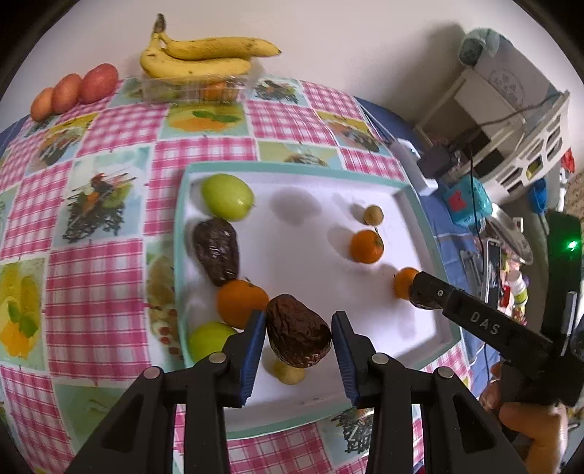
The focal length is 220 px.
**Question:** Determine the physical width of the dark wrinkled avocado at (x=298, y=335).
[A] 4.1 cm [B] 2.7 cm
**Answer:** A

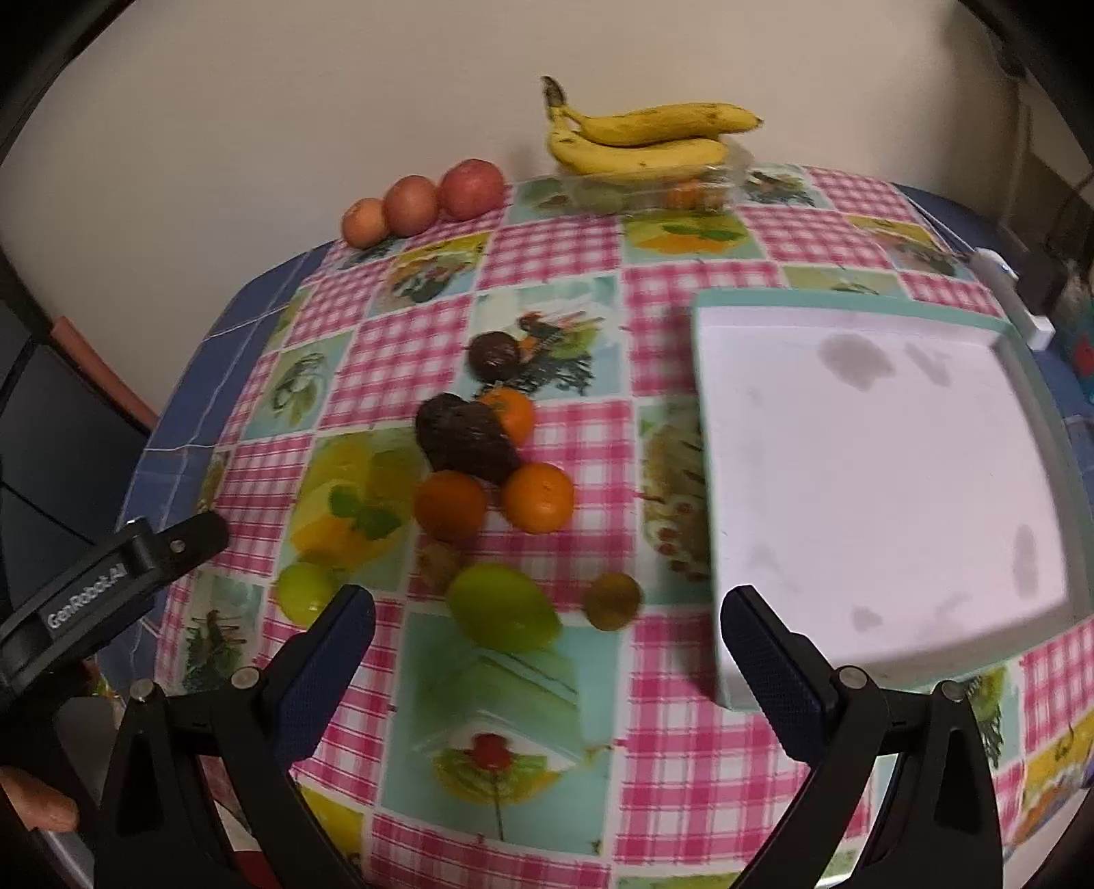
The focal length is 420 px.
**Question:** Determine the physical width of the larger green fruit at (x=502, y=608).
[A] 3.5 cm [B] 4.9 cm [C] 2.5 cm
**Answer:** B

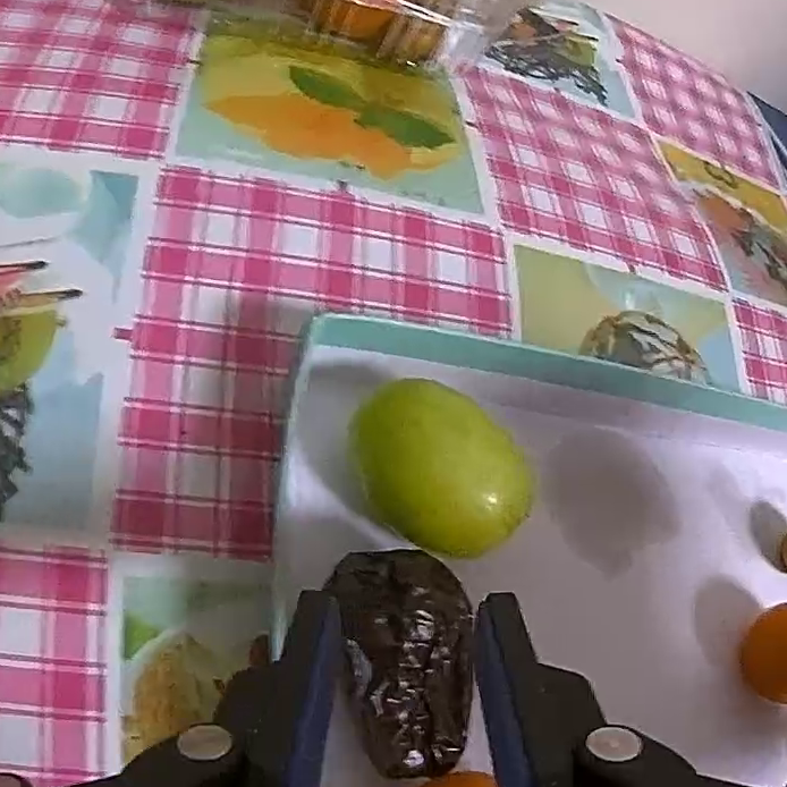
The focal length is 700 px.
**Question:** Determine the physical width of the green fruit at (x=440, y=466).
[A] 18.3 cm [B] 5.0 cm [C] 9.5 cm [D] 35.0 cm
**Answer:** B

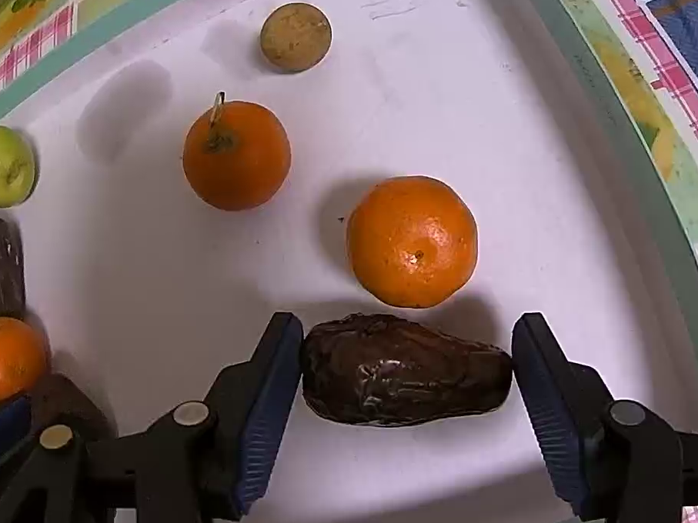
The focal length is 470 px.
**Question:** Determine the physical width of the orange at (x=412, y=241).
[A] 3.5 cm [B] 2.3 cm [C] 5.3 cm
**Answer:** A

